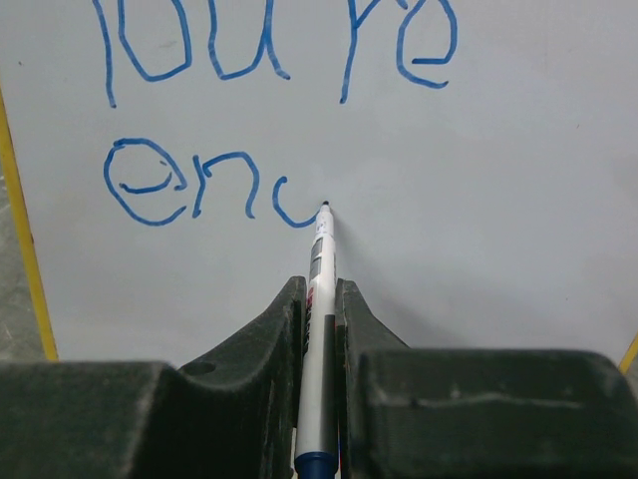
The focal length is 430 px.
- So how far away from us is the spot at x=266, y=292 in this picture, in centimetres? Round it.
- 23 cm
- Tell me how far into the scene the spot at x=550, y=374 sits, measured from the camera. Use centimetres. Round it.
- 3 cm
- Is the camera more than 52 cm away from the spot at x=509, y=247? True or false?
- False
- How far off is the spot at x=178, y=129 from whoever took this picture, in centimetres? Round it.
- 19 cm
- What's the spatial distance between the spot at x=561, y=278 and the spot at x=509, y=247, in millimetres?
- 39 mm
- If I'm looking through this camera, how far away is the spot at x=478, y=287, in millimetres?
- 235 mm
